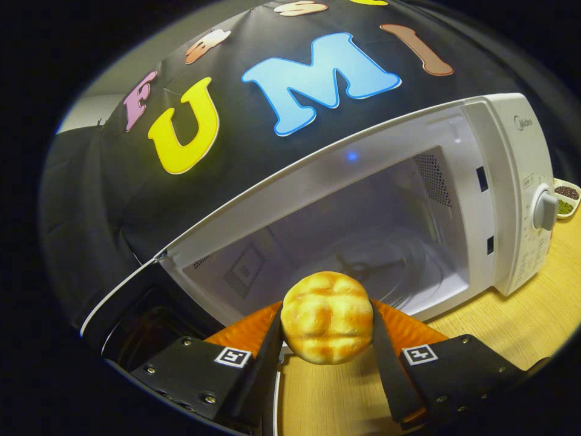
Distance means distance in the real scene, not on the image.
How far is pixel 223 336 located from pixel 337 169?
128 millimetres

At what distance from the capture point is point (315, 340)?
0.096 metres

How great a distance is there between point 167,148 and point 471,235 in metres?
0.758

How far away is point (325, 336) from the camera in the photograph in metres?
0.096

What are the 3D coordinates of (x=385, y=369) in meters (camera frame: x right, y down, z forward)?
(0.039, 0.081, 0.057)

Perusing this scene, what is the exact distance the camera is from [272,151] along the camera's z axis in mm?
476

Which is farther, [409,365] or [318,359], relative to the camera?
[318,359]

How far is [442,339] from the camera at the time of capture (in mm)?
58

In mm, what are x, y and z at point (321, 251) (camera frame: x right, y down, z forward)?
(60, 74, 379)

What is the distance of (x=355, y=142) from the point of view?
103 mm

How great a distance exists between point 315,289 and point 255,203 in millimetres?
75

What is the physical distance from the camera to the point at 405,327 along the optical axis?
81 millimetres

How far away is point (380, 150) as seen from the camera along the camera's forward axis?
0.339ft

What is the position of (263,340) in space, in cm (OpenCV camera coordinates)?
(-1.8, 7.4, 8.6)

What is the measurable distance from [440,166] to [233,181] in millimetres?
491

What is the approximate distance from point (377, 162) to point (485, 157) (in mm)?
93

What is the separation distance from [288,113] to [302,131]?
0.069 meters

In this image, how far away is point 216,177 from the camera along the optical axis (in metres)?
0.526

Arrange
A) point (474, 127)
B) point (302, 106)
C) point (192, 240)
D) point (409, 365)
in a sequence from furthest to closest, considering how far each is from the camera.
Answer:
1. point (302, 106)
2. point (192, 240)
3. point (474, 127)
4. point (409, 365)

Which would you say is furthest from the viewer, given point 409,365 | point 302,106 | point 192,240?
point 302,106

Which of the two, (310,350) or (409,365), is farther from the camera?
(310,350)

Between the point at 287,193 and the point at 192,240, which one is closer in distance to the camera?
the point at 287,193

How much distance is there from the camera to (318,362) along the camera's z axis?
0.090 meters
